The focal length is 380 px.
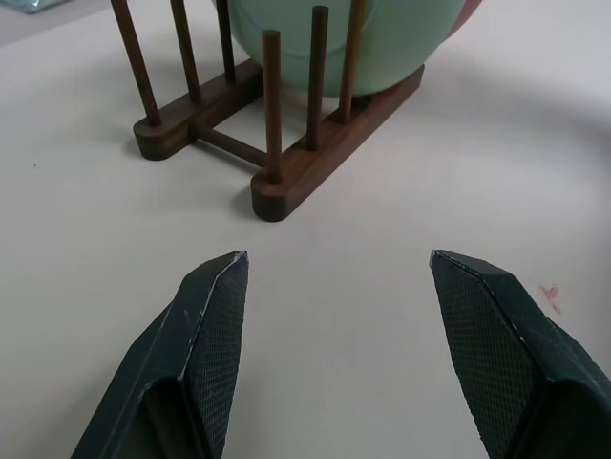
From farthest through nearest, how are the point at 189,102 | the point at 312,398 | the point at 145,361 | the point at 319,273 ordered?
1. the point at 189,102
2. the point at 319,273
3. the point at 312,398
4. the point at 145,361

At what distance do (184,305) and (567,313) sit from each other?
0.19 meters

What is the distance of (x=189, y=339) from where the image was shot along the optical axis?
64mm

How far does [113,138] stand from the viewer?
10.35 inches

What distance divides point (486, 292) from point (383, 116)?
0.24 metres

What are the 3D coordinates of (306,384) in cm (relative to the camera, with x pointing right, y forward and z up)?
(0.0, 14.4, -5.9)

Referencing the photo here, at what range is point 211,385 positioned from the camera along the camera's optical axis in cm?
6.9

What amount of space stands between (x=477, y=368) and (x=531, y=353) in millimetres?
19

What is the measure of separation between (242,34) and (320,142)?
0.10 m

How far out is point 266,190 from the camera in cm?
20.5

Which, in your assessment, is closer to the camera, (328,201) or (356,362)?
(356,362)

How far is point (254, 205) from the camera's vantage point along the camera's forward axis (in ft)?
0.70

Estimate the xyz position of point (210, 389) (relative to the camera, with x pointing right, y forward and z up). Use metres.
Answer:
(-0.017, 0.068, -0.029)

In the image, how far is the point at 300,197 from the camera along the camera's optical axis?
0.726 feet

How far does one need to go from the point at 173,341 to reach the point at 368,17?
0.21 meters

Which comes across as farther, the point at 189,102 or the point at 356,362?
the point at 189,102

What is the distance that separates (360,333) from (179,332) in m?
0.11

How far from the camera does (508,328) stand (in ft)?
0.22

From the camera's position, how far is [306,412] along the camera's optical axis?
5.38 inches

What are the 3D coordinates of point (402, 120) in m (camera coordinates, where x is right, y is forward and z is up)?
(0.075, 0.293, 0.086)

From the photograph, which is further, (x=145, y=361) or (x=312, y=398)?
(x=312, y=398)

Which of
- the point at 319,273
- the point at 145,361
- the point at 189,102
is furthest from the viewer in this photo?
the point at 189,102

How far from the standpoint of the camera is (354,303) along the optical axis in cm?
17.6
